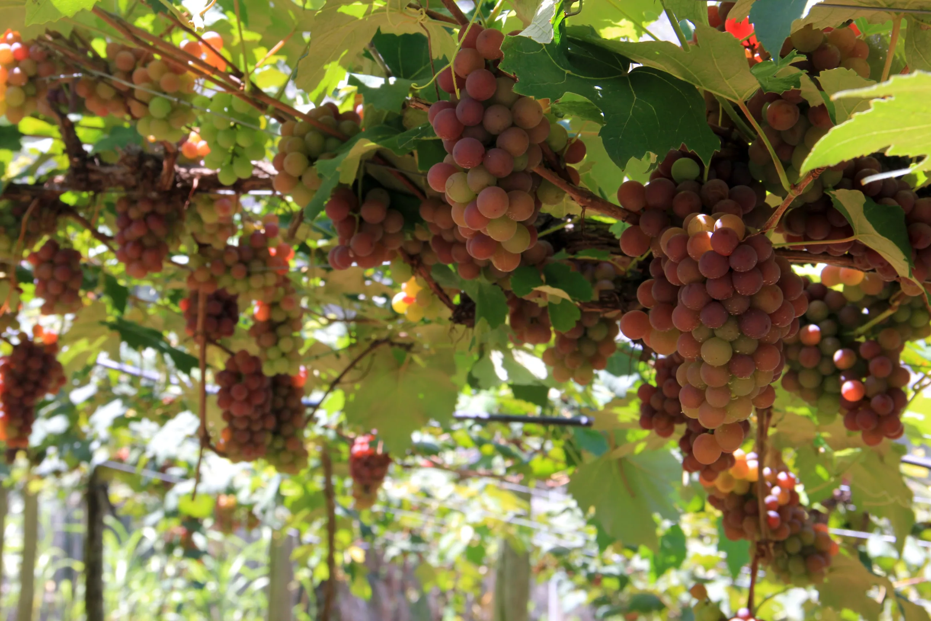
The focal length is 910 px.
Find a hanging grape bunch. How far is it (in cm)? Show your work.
Pixel: (489, 157)
Opposite edges: (476, 27), (498, 269)
Apparent size = √((498 − 476)² + (269 − 27)²) = 243 px
Real size ≈ 16.8 cm
Distance from the camera = focal length × real size / apparent size = 910 × 16.8 / 243 = 62.9 cm
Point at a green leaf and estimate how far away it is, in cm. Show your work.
Pixel: (614, 92)
Opposite edges: (506, 42), (718, 142)
Apparent size = √((718 − 506)² + (142 − 42)²) = 234 px
Real size ≈ 16.5 cm
Distance from the camera = focal length × real size / apparent size = 910 × 16.5 / 234 = 64.2 cm
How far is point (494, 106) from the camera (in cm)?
63.0
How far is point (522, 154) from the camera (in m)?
0.632
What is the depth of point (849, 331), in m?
0.950
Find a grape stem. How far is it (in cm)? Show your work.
Pixel: (587, 197)
Opposite edges: (534, 168), (635, 222)
Apparent size = √((635 − 534)² + (222 − 168)²) = 115 px
Real size ≈ 8.9 cm
Distance from the camera = focal length × real size / apparent size = 910 × 8.9 / 115 = 70.4 cm
